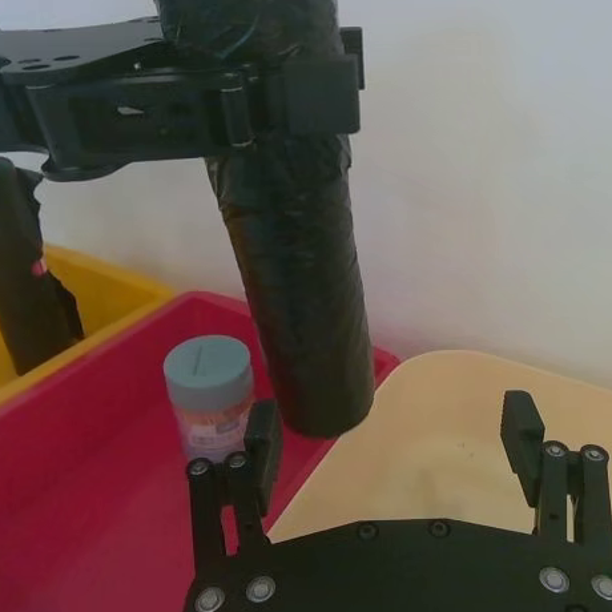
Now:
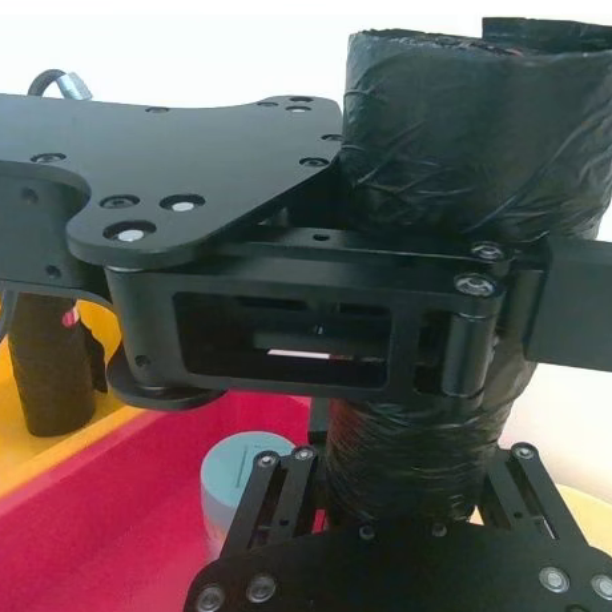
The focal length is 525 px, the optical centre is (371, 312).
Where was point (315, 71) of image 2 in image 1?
hidden
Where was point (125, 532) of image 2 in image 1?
[107, 444]
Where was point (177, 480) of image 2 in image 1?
[149, 401]
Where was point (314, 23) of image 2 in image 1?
out of view
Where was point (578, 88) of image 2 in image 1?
out of view
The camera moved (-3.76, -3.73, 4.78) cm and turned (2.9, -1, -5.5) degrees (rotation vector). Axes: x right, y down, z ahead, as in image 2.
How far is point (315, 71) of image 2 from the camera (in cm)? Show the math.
In image 1: hidden, so can't triangulate
Depth by eye ≈ 30.2 cm
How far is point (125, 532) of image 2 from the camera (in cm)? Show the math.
In image 1: (107, 444)
Lens distortion: small
Corrected for the turn = (107, 444) rotated by (-2.9, 1, 5.5) degrees = (102, 446)
Disparity in y = 446 − 532 = -86 px
Pixels from centre = 446 − 312 = 134 px
Depth = (focal length × move down − pixels from centre × move ahead) ÷ disparity = (525 × (-3.73) − 134 × 4.78) ÷ (-86) = (-1958.25 − 640.52) ÷ (-86) = -2598.77 ÷ (-86) = 30.2 cm
